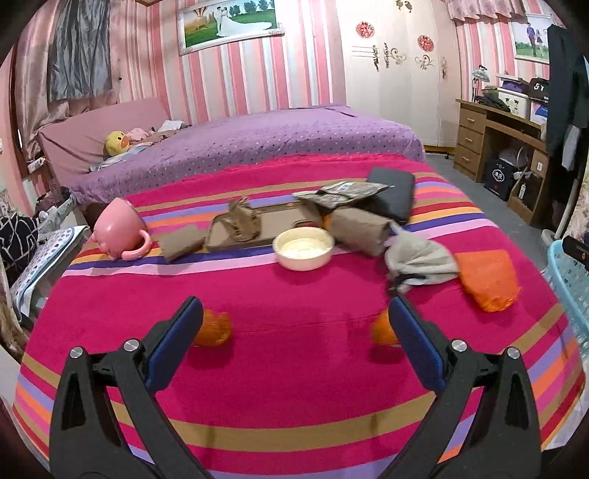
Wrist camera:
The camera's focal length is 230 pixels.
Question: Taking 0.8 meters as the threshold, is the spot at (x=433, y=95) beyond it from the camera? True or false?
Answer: true

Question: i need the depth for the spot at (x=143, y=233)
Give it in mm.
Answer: 274 millimeters

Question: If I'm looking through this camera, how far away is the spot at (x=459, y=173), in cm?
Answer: 174.7 centimeters

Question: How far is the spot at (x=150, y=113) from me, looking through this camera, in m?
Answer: 2.031 meters

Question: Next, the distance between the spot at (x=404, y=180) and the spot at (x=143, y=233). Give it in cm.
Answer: 41.3 centimeters

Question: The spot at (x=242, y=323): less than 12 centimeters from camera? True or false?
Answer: false

